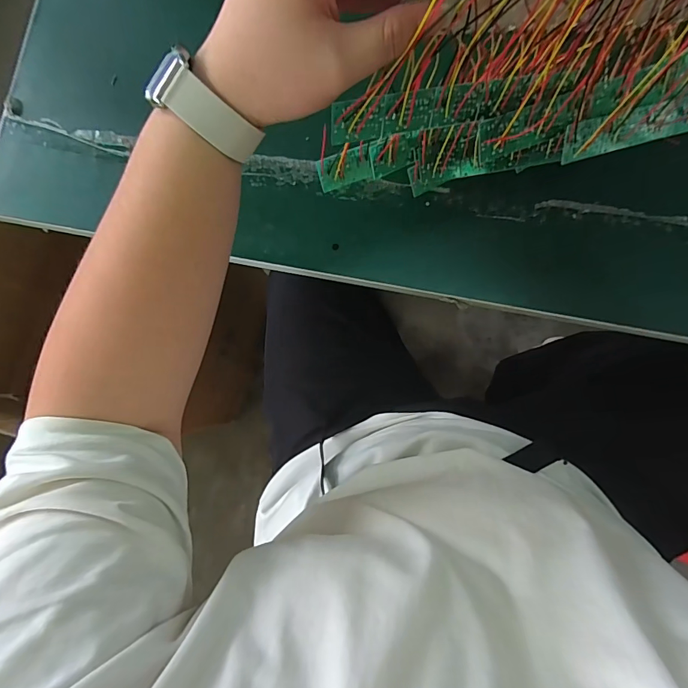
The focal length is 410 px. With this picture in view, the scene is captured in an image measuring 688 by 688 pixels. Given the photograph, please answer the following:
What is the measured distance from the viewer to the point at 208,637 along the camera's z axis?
0.610 feet

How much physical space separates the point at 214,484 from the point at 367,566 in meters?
0.996

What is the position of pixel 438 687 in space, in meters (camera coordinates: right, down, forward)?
(0.040, 0.146, 0.175)

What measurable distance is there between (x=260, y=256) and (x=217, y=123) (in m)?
0.180

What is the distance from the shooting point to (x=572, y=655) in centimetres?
20.9

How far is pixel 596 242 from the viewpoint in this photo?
1.224 ft

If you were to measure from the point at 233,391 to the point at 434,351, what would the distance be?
21.21 inches

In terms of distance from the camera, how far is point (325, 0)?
0.186m

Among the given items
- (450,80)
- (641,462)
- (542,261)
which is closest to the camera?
(450,80)

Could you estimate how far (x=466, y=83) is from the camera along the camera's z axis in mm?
260

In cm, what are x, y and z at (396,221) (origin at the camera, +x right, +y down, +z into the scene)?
(4.9, -11.5, 38.6)

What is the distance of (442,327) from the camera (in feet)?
3.623

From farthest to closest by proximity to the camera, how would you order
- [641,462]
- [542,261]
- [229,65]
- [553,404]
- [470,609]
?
[553,404] → [641,462] → [542,261] → [470,609] → [229,65]

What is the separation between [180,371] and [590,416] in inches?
25.60

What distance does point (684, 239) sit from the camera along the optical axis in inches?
14.34

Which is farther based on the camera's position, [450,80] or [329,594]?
[450,80]

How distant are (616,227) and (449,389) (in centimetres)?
77.8

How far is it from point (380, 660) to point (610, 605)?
0.140 m

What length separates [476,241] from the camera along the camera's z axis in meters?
0.384

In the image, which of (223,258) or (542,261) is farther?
(542,261)

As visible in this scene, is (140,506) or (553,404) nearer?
(140,506)

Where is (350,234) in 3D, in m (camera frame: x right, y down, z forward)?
(0.006, -0.104, 0.389)

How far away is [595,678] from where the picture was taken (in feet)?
0.645
